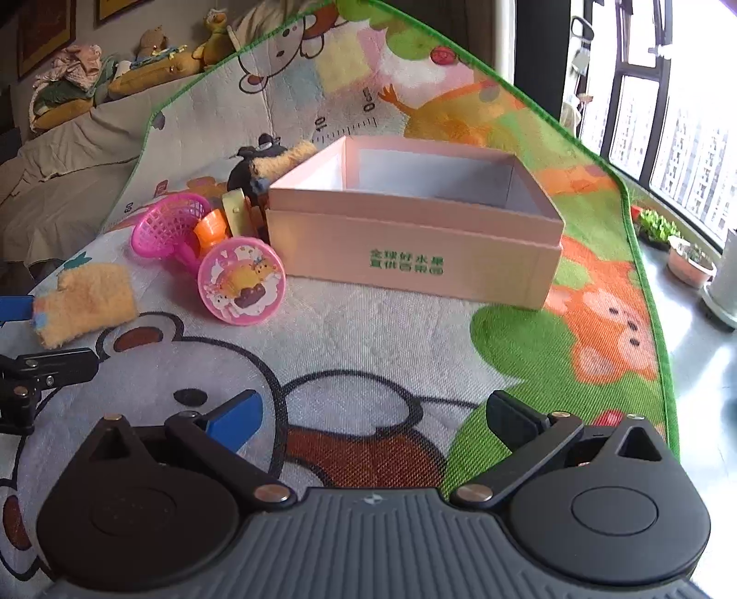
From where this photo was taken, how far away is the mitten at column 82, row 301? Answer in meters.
Approximately 0.176 meters.

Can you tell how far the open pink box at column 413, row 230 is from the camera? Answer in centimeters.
Approximately 20.6 centimeters.

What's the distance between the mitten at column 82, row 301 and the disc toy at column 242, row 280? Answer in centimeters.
Approximately 12.8 centimeters.

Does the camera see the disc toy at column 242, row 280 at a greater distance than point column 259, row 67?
No.

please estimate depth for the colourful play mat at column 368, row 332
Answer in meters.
Approximately 0.206 meters.

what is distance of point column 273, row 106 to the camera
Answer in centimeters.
Approximately 57.7 centimeters.

